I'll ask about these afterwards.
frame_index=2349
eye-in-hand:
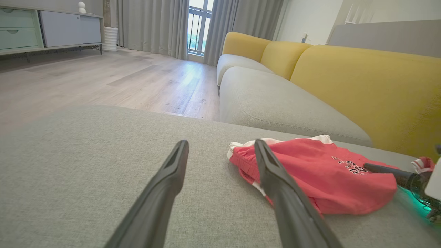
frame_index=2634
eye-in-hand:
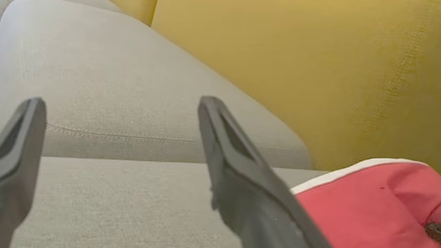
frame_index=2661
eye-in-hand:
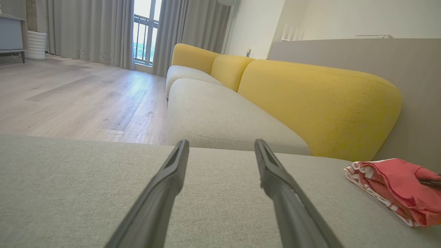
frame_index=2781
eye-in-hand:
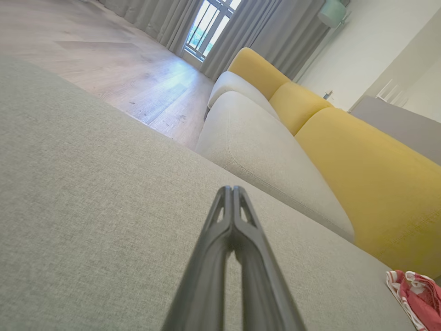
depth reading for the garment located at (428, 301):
14 inches.
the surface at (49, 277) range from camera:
5 inches.
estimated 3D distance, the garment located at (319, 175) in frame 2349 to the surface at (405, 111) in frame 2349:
27 inches.
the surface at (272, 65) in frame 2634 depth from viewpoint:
39 inches.
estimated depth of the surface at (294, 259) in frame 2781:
12 inches.
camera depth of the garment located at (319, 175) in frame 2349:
8 inches.
